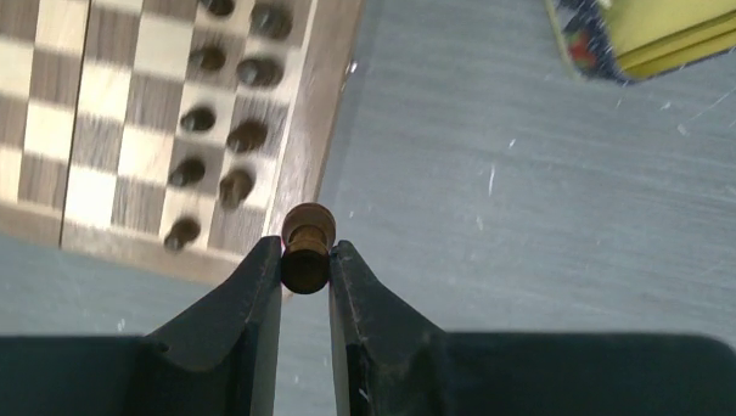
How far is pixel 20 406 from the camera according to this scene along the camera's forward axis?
0.097 ft

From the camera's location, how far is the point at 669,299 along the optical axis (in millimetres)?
344

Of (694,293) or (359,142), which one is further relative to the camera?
(694,293)

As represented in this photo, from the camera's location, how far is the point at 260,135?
0.287m

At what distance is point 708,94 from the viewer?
31.3 cm

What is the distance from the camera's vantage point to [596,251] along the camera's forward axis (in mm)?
335

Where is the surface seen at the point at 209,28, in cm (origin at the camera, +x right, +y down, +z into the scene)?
(-8.5, -9.7, 27.2)

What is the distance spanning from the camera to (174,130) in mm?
285

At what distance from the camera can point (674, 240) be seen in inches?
13.18

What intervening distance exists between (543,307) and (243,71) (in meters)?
0.232

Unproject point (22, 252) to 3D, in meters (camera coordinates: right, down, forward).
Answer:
(-0.230, 0.030, 0.328)

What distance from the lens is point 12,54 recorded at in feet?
0.891

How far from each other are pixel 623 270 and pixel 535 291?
0.053m

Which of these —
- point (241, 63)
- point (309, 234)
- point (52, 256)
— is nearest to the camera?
point (309, 234)

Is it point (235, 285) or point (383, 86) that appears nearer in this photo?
point (235, 285)

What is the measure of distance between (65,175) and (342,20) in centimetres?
18.3

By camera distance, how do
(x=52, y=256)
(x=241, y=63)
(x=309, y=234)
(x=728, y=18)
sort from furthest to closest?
(x=52, y=256) → (x=728, y=18) → (x=241, y=63) → (x=309, y=234)

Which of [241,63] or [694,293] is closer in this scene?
[241,63]

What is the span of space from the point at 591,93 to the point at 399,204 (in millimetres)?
127

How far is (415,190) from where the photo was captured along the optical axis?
323 millimetres

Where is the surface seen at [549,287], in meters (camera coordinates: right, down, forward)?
(0.111, 0.049, 0.341)

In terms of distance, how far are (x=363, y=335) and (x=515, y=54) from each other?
263 millimetres

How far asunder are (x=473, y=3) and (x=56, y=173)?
259 millimetres
